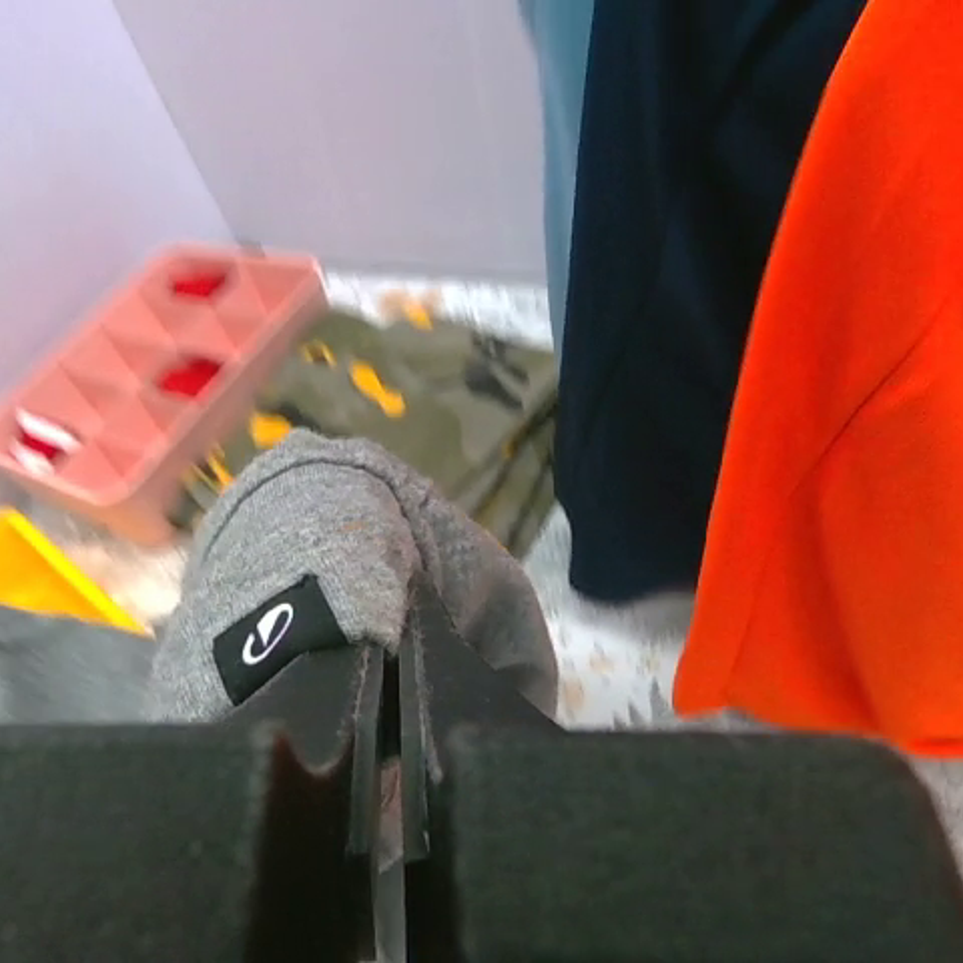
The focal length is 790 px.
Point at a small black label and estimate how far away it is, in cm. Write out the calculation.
Location: (291, 622)
Edges: (218, 668), (330, 608)
Size in pixels = sqrt((330 - 218)**2 + (668 - 608)**2) = 127 px
Physical size ~ 1.8 cm
Distance from the camera = focal length * physical size / size in pixels = 790 * 1.8 / 127 = 11.2 cm
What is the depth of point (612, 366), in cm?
35.0
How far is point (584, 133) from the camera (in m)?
0.288
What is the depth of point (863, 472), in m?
0.231
